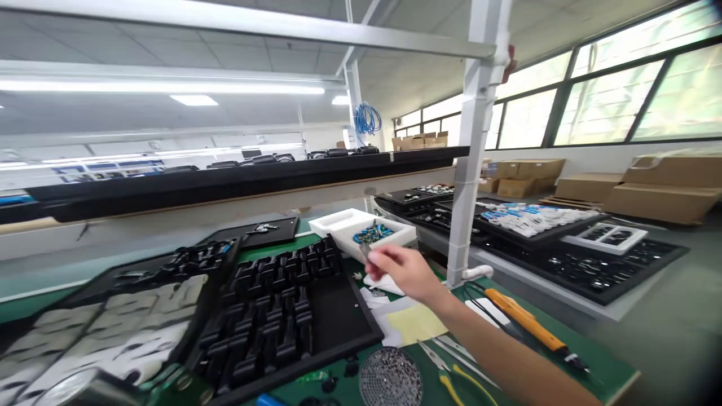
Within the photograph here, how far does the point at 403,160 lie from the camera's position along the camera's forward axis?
0.316 meters

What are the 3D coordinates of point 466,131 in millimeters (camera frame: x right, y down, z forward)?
(207, -200, 360)

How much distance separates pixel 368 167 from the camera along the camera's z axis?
312mm

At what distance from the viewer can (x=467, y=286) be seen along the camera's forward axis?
0.550 meters

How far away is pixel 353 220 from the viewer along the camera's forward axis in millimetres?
1068

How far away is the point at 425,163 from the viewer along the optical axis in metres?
0.347

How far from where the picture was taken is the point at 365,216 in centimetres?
111.9

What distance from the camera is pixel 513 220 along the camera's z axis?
770 millimetres

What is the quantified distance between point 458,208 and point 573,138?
153.93 inches

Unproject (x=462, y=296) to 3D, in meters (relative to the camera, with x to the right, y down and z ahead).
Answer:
(0.297, 0.374, 0.539)

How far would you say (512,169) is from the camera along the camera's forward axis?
3245 mm

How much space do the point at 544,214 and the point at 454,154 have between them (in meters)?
0.789

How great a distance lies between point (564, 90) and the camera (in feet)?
7.018

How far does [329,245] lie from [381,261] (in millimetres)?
602

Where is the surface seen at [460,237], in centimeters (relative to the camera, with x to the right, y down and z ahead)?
(25.6, 11.7, 47.5)

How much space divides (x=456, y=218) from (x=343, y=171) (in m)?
0.336
